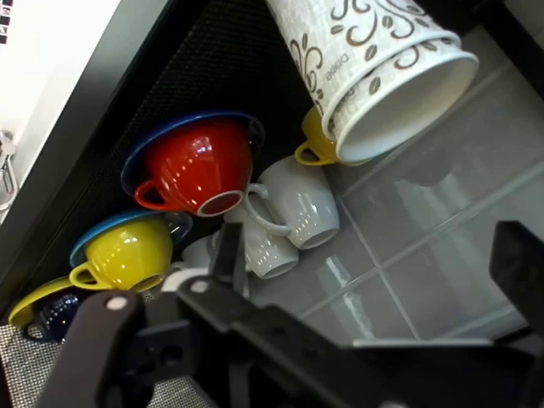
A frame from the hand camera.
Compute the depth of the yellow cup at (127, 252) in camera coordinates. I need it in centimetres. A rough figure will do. 48 cm
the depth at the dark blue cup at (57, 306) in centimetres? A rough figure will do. 56 cm
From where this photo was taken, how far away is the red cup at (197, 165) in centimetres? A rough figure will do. 38 cm
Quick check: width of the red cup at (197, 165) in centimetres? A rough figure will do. 9 cm
